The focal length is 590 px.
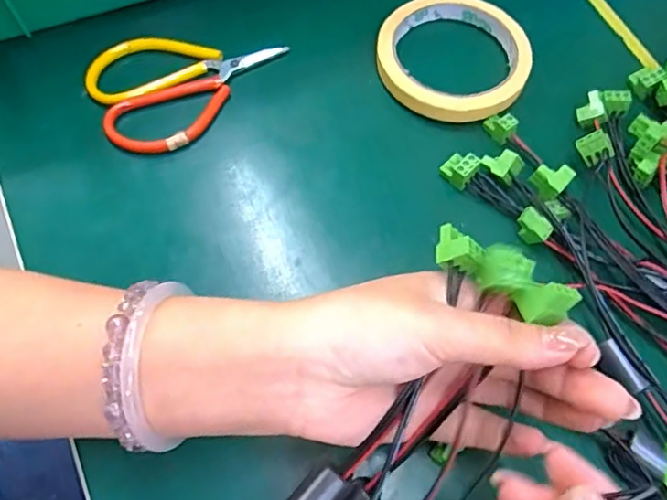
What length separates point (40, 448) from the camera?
42.3 cm

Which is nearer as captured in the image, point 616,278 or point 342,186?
point 616,278

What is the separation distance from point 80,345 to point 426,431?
140 mm

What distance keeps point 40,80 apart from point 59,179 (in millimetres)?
68

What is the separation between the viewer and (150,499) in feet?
0.933

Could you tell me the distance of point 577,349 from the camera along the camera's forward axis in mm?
204

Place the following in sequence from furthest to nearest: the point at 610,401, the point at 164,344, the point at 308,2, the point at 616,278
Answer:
the point at 308,2, the point at 616,278, the point at 164,344, the point at 610,401

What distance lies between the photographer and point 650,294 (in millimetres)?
301

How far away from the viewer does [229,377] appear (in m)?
0.216

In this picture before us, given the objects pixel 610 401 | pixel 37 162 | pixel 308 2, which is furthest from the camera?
pixel 308 2

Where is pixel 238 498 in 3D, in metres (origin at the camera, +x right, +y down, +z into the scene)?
(-0.044, 0.117, 0.285)

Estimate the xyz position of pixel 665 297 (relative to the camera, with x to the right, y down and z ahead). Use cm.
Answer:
(17.3, 2.5, 30.0)

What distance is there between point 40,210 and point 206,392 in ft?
0.562

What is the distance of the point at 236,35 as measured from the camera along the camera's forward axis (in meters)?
0.366

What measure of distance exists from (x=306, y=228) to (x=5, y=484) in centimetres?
26.9

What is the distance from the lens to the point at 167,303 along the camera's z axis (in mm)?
237

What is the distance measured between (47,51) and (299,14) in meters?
0.155

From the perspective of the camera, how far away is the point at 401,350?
204 mm

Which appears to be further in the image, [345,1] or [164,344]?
[345,1]

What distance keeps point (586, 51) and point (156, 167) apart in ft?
0.956

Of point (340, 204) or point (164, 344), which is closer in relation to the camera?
point (164, 344)

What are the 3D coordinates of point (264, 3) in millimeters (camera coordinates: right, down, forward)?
(-45, -161, 382)

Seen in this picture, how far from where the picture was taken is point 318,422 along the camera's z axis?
0.711 feet
